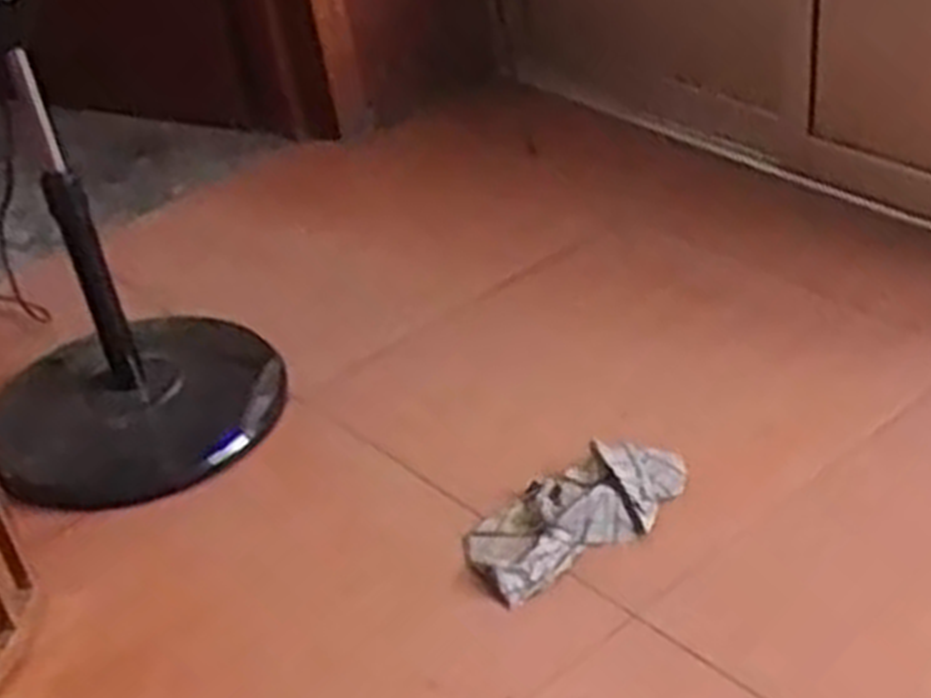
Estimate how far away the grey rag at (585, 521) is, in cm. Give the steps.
Endpoints: (479, 582), (675, 453)
Actual size ≈ 26.0 cm
Size in the image = sqrt((675 - 479)^2 + (582 - 453)^2) = 235 px
Focal length ≈ 1310 px
Depth = focal length * actual size / size in the image = 1310 * 26.0 / 235 = 144.9 cm
